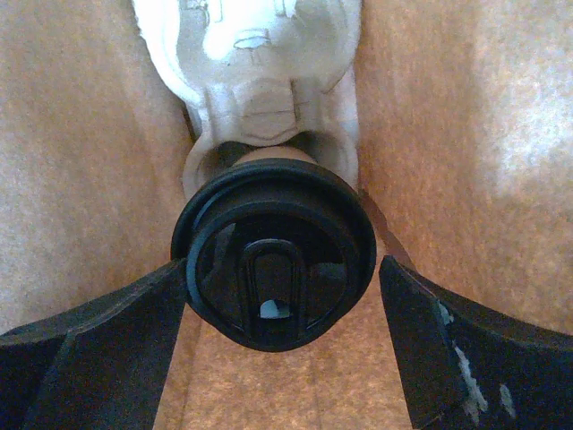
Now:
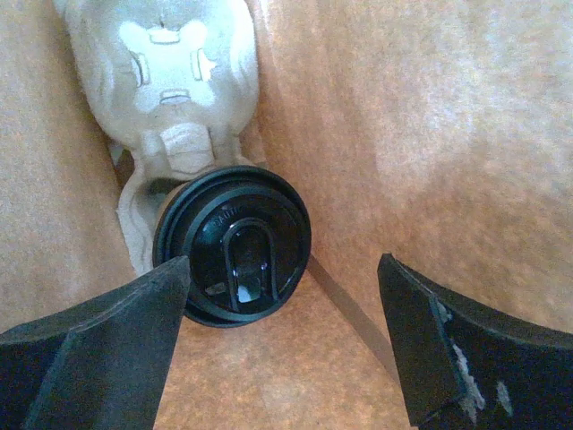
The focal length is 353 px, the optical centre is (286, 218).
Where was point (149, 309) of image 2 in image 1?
on the gripper
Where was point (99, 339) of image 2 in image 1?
on the gripper
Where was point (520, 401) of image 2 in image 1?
on the gripper
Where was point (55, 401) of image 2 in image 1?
on the gripper
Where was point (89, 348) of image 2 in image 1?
on the gripper
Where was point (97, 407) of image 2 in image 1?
on the gripper
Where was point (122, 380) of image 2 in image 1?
on the gripper
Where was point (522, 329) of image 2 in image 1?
on the gripper
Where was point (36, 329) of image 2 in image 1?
on the gripper
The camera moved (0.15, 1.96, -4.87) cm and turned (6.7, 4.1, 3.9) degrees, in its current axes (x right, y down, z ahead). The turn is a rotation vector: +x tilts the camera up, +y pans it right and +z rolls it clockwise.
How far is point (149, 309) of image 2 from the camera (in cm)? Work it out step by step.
Match in image 1: it moves with the camera, so can't triangulate
Depth by eye: about 10.8 cm
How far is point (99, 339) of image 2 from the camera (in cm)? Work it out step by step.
Match in image 1: it moves with the camera, so can't triangulate
Depth by eye: about 7.9 cm
